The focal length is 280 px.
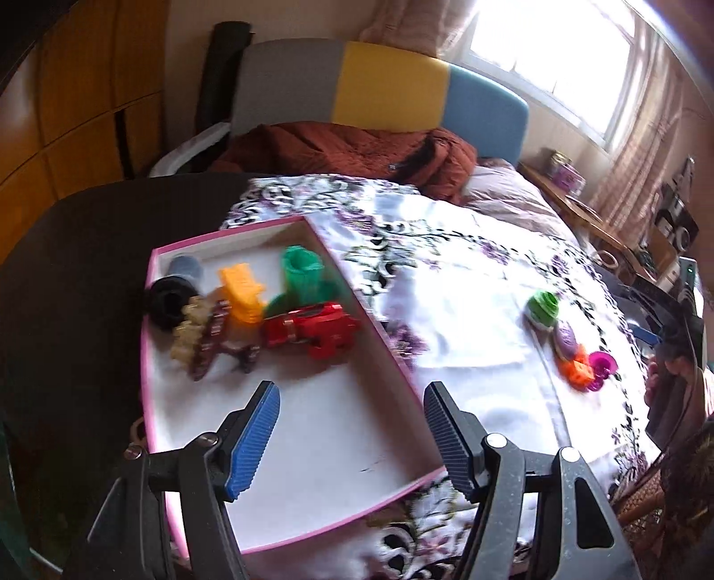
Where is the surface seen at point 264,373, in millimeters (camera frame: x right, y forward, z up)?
(-70, 212, -50)

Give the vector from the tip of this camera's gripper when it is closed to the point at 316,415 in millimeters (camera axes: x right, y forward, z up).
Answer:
(-26, 67, -44)

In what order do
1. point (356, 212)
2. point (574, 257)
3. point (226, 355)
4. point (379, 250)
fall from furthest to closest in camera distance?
point (574, 257) → point (356, 212) → point (379, 250) → point (226, 355)

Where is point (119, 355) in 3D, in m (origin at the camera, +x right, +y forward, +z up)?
(-0.223, 0.193, -0.042)

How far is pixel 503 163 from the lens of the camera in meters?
0.811

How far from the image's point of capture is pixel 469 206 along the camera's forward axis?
0.641 meters

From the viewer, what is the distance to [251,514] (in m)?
0.140

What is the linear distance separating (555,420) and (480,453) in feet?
0.822

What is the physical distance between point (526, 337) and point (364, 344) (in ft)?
0.714

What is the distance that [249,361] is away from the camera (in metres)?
0.197

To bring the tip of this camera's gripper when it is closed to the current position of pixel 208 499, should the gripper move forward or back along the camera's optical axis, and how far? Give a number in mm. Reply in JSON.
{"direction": "back", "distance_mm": 81}

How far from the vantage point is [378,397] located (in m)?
0.213

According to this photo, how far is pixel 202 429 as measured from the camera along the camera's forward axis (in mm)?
172

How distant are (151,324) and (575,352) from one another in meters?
0.481

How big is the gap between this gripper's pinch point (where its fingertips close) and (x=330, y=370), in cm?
9.6

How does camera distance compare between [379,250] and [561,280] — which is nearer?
[379,250]

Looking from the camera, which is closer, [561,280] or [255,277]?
[255,277]

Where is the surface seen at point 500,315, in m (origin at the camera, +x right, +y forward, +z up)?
(0.187, 0.310, -0.005)

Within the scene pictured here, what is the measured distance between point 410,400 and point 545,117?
157.6 centimetres

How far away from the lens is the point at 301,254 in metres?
0.229

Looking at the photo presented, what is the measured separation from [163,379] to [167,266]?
14.2cm

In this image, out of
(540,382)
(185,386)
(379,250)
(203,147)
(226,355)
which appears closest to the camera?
(185,386)

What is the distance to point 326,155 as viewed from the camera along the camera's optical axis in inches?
23.73

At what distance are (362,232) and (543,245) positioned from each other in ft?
1.402

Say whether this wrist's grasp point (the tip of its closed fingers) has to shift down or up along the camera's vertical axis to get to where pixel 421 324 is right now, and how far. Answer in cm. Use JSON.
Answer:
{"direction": "up", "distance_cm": 2.2}

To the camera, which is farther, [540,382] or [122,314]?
[540,382]

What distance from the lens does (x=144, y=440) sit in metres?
0.154
